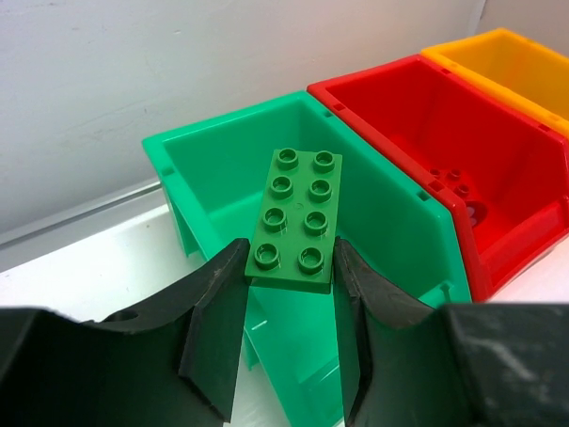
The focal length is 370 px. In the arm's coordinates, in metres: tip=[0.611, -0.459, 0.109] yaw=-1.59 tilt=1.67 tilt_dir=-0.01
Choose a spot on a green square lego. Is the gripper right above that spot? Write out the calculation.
Green square lego: pixel (295, 229)
Going straight down, the gripper lands at: (288, 246)
Error right in the image ≈ 0.003 m
Error up in the image ≈ -0.002 m
Image right, in the arm's axes = (cos(yaw), sin(yaw)) = (cos(-1.59), sin(-1.59)) = (-0.019, -1.000)
Image up, in the arm's axes = (-sin(yaw), cos(yaw)) = (1.000, -0.019)
Move = error right × image right + error up × image up = 0.003 × (-0.019, -1.000) + (-0.002) × (1.000, -0.019) = (-0.002, -0.003) m
New position = tip + move = (0.611, -0.459) + (-0.002, -0.003) = (0.609, -0.462) m
Length of the move = √((-0.002)² + (-0.003)²) = 0.004 m
Lined up (within 0.02 m)? 0.004 < 0.02, so yes
